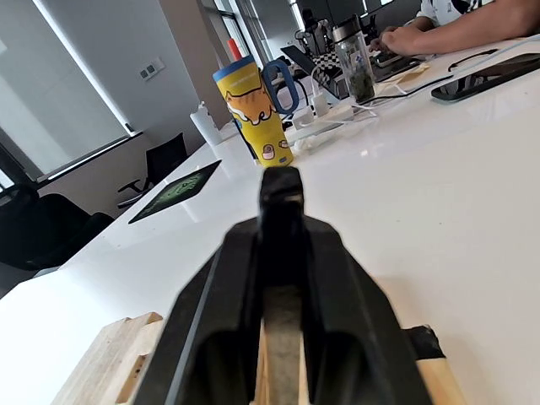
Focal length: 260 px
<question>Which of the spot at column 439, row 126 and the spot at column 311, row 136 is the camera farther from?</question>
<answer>the spot at column 311, row 136</answer>
